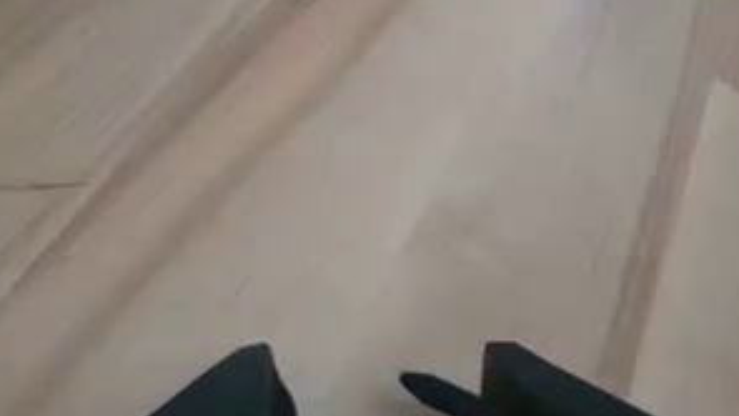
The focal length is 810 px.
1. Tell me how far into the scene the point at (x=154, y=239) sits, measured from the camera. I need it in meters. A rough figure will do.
0.12 meters
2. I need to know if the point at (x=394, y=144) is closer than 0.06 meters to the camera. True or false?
False
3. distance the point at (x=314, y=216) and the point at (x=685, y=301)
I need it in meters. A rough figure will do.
0.07 meters
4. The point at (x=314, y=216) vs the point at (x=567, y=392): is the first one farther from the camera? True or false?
True
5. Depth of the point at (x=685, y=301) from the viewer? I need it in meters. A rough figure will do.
0.15 meters
